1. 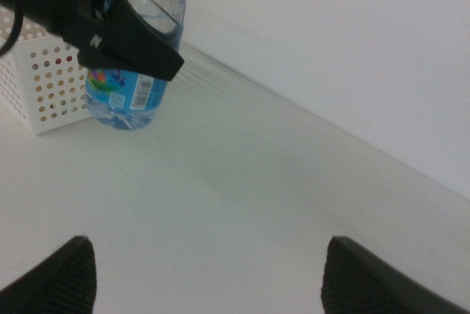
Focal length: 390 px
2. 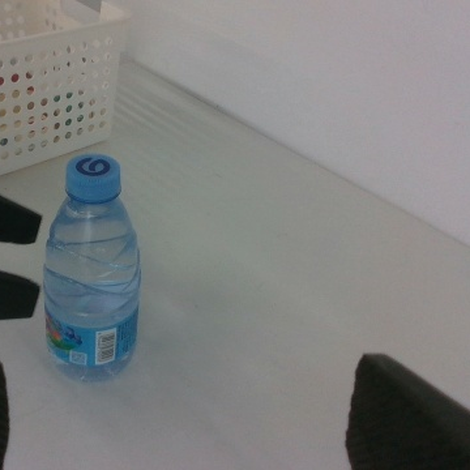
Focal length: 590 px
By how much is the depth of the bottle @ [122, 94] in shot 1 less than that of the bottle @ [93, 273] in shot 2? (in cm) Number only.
5.4
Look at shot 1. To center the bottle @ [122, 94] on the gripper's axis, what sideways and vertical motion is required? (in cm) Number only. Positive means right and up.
[-6.0, +1.1]
